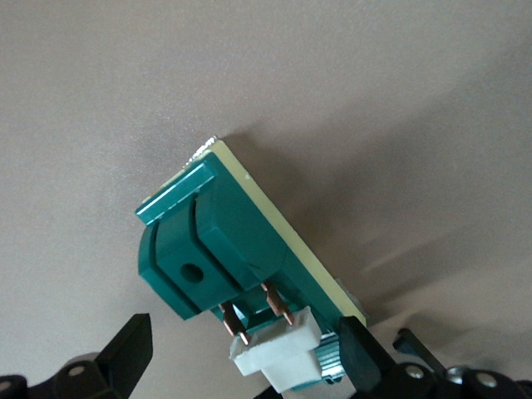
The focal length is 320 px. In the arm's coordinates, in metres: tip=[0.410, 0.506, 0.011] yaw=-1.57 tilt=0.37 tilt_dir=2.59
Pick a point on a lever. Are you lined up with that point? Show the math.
Lever: pixel (283, 353)
Going straight down, the gripper lands at: (252, 300)
Error right in the image: about 0.023 m
Error up in the image: about 0.013 m (as if seen from straight overhead; perspective puts the point's pixel below the landing spot)
Image right, in the arm's axes = (cos(yaw), sin(yaw)) = (cos(-1.57), sin(-1.57)) = (0.001, -1.000)
Image up, in the arm's axes = (-sin(yaw), cos(yaw)) = (1.000, 0.001)
Move = error right * image right + error up * image up = 0.023 * (0.001, -1.000) + 0.013 * (1.000, 0.001) = (0.013, -0.023) m
Goal = tip + move = (0.410, 0.506) + (0.013, -0.023) = (0.423, 0.483) m
Length of the move = sqrt(0.013^2 + (-0.023)^2) = 0.026 m
Lined up (within 0.02 m)? 0.026 >= 0.02, so no
